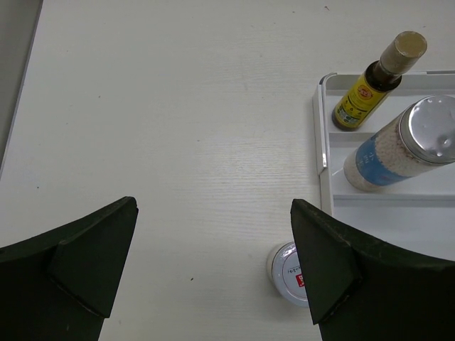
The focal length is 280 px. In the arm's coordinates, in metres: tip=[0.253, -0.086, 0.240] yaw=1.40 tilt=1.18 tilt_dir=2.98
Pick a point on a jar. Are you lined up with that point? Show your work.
Jar: pixel (414, 145)
Going straight down, the gripper lands at: (225, 236)
Offset right in the picture ≈ 0.157 m
Offset up in the picture ≈ 0.060 m
Picture right, in the arm's axes = (cos(yaw), sin(yaw)) = (cos(1.40), sin(1.40)) = (0.170, 0.985)
Picture up, in the arm's axes = (-sin(yaw), cos(yaw)) = (-0.985, 0.170)
Move = offset right × picture right + offset up × picture up = 0.157 × (0.170, 0.985) + 0.060 × (-0.985, 0.170) = (-0.032, 0.165) m
Target = tip + move = (0.253, -0.086) + (-0.032, 0.165) = (0.221, 0.079) m
Distance to move = √((-0.032)² + 0.165²) = 0.168 m
Lined up (within 0.02 m)? 0.168 ≥ 0.02, so no
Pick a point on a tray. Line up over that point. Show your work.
Tray: pixel (409, 214)
Going straight down, the gripper lands at: (225, 236)
Offset right in the picture ≈ 0.235 m
Offset up in the picture ≈ 0.025 m
Picture right, in the arm's axes = (cos(yaw), sin(yaw)) = (cos(1.40), sin(1.40)) = (0.170, 0.985)
Picture up, in the arm's axes = (-sin(yaw), cos(yaw)) = (-0.985, 0.170)
Move = offset right × picture right + offset up × picture up = 0.235 × (0.170, 0.985) + 0.025 × (-0.985, 0.170) = (0.015, 0.236) m
Target = tip + move = (0.253, -0.086) + (0.015, 0.236) = (0.268, 0.150) m
Distance to move = √(0.015² + 0.236²) = 0.236 m
Already lined up (within 0.02 m)? 0.236 ≥ 0.02, so no
